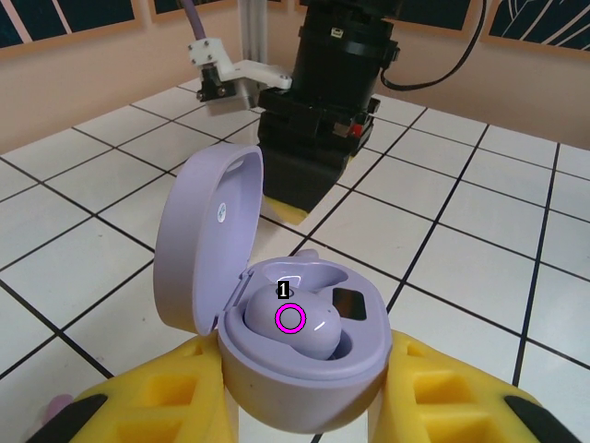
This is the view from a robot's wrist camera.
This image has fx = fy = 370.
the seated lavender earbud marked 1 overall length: 0.021 metres
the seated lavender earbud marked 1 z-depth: 0.075 metres
